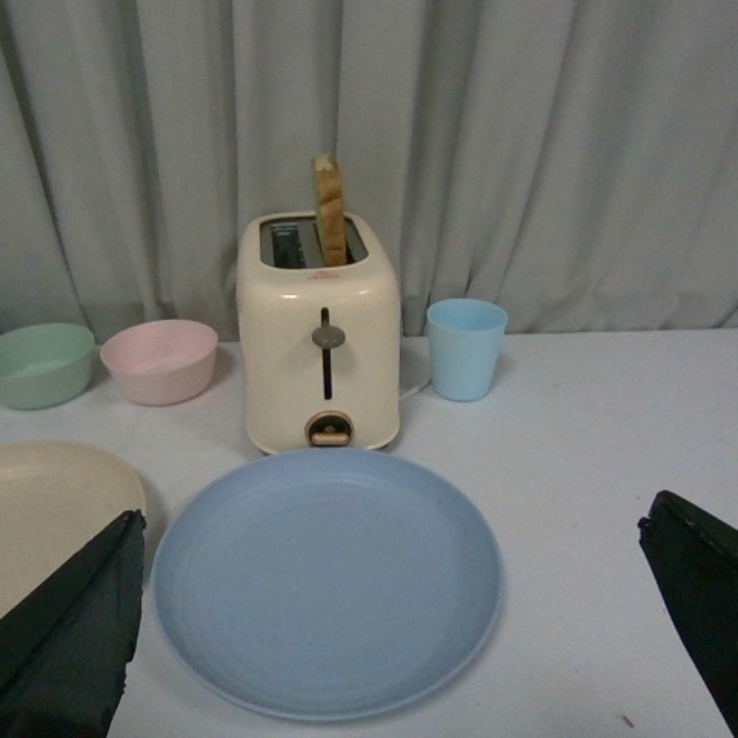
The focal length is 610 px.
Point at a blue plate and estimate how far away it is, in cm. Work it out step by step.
Location: (328, 577)
Edges: (152, 585), (500, 585)
Apparent size = 500 - 152 = 348 px
Actual size ~ 21.9 cm
Distance = focal length * actual size / apparent size = 610 * 21.9 / 348 = 38.4 cm
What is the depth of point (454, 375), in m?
0.592
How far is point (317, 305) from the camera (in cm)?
45.4
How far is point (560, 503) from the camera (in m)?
0.479
